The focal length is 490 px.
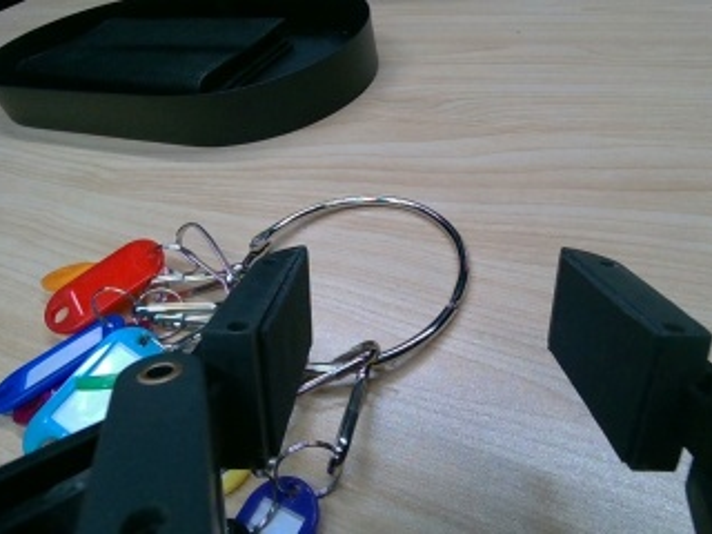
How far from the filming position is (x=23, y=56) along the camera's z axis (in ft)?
1.276

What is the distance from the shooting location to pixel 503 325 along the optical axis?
15.1 centimetres

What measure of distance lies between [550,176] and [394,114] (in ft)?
0.314

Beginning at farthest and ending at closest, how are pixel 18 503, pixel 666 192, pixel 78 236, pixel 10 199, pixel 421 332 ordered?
pixel 10 199
pixel 78 236
pixel 666 192
pixel 421 332
pixel 18 503

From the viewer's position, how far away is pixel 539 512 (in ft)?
0.368

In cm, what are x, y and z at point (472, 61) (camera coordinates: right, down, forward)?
(7.0, -12.4, 28.5)

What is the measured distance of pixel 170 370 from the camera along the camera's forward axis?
0.236 ft

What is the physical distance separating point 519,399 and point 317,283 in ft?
0.271

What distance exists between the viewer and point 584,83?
0.801 ft

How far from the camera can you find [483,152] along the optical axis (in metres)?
0.218

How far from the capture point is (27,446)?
14.5 centimetres

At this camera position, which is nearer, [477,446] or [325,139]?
[477,446]

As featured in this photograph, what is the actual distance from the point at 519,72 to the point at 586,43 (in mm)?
50

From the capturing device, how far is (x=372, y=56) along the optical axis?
0.946ft

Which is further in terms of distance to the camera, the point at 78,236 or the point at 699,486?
the point at 78,236

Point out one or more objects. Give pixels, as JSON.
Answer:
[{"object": "steel key ring", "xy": [412, 268]}]

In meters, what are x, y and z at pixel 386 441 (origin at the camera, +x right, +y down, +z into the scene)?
(0.008, 0.048, 0.133)
